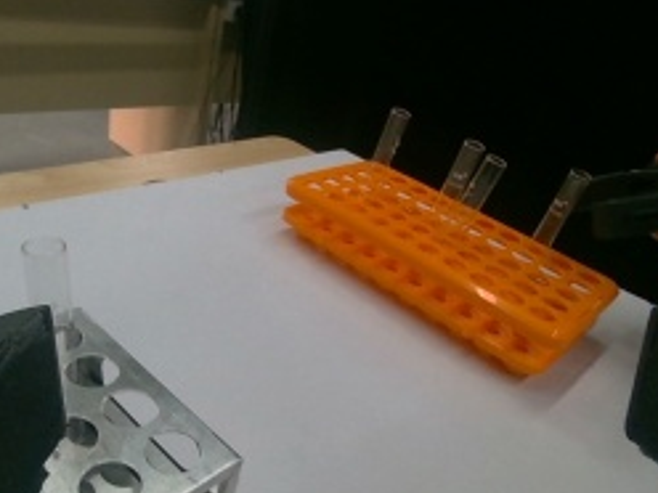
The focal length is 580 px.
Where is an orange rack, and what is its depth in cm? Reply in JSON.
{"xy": [516, 298], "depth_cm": 38.2}
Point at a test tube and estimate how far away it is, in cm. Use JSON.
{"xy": [579, 176], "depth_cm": 40.0}
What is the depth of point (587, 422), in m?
0.364
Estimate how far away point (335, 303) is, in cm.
42.0
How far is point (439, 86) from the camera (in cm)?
121.7
